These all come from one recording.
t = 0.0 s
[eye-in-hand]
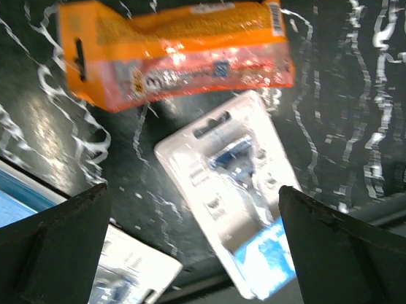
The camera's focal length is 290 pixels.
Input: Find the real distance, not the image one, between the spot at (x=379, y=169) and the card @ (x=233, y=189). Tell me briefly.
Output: Best guess: 17.8 cm.
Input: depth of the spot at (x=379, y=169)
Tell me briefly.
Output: 31.6 cm from the camera.
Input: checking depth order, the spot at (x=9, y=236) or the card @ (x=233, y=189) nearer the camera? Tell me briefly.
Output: The nearer one is the spot at (x=9, y=236).
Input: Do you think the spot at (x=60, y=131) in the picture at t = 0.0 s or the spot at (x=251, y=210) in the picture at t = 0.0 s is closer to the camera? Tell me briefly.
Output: The nearer one is the spot at (x=60, y=131) in the picture at t = 0.0 s.
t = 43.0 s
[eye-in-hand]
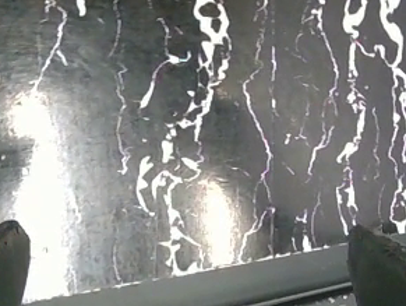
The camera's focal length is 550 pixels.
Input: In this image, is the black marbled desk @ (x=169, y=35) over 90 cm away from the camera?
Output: No
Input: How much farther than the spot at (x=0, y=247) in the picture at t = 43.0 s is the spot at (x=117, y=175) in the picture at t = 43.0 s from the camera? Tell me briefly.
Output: I'd say 22.5 cm.
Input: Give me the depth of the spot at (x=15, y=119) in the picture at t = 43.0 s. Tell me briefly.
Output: 31.9 cm.
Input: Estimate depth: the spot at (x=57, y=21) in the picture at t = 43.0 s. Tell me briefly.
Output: The depth is 32.6 cm.
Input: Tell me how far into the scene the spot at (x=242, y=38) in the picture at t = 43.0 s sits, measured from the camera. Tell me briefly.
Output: 38.7 cm.
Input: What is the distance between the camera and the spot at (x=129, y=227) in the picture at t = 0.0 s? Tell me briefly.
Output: The depth is 24.6 cm.
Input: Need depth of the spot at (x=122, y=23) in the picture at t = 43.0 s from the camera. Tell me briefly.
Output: Its depth is about 34.5 cm.
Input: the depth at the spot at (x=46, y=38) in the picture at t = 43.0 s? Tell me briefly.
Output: About 32.4 cm from the camera.
